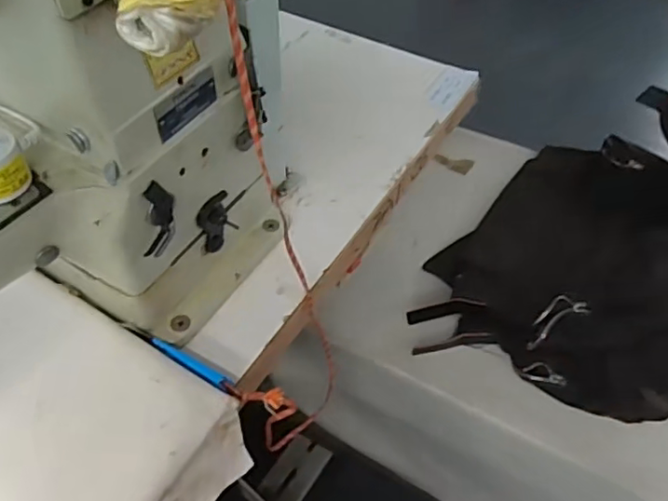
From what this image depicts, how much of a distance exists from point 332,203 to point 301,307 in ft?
0.387

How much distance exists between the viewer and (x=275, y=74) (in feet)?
1.502

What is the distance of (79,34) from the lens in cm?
28.5

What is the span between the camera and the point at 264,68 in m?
0.441

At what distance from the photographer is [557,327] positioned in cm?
64.0

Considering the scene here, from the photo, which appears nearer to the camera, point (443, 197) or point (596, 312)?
point (596, 312)

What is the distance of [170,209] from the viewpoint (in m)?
0.380

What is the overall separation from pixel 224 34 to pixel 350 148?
0.250 metres

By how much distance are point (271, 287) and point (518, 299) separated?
30.7 cm

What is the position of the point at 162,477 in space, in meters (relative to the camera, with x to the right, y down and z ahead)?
(-0.109, 0.144, 0.374)

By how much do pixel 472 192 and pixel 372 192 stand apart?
1.108 feet

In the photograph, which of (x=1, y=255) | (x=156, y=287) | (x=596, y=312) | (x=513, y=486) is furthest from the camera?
(x=513, y=486)

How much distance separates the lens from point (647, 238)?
67.0cm

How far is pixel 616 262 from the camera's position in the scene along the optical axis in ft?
2.148

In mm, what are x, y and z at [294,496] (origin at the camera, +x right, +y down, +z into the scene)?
(-72, 443, 1076)

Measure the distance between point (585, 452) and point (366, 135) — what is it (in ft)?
2.302

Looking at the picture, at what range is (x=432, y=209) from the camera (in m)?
0.842

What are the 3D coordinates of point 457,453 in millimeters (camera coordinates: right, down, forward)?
(152, 249, 745)

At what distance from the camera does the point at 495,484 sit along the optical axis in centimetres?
75.3

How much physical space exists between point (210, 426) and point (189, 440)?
0.016 meters

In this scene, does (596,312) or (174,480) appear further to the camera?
(596,312)

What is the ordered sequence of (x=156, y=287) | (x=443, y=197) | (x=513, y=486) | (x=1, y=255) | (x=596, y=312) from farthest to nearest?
(x=443, y=197), (x=513, y=486), (x=596, y=312), (x=156, y=287), (x=1, y=255)

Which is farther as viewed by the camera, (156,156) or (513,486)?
(513,486)
